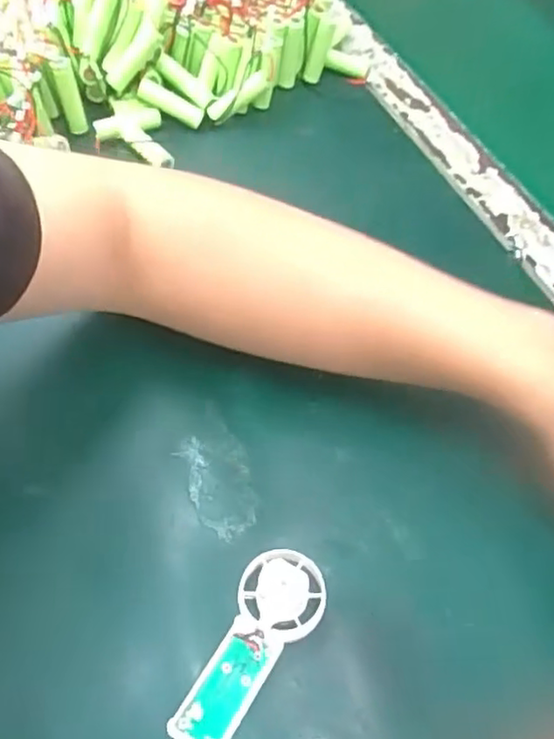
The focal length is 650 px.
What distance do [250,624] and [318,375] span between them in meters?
0.14

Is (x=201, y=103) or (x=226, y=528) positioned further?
(x=201, y=103)

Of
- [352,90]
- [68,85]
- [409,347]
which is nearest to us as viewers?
[409,347]

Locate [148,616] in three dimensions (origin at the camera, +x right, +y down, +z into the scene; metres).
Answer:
(-0.060, 0.117, 0.296)

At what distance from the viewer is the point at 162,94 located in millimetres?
500

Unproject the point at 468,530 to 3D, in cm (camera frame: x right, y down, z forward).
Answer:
(9.2, 7.8, 30.5)

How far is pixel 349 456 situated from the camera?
33.9 cm

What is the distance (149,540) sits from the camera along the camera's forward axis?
1.040 ft

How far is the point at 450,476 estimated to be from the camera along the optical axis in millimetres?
320

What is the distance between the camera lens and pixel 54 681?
0.28 meters

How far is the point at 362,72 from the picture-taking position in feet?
1.84

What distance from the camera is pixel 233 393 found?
36.0cm

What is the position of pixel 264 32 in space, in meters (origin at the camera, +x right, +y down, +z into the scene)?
(-0.009, -0.245, 0.503)

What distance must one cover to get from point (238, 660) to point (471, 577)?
11.4 centimetres

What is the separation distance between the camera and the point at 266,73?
0.51 metres

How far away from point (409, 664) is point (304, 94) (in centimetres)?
45.3

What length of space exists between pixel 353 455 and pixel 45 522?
0.16 meters

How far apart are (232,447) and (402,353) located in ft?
0.33

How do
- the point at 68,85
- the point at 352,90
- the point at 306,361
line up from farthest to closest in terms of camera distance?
the point at 352,90 > the point at 68,85 > the point at 306,361

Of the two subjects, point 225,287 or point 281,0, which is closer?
point 225,287

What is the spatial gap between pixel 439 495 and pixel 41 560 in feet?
0.65

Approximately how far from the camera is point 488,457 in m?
0.32
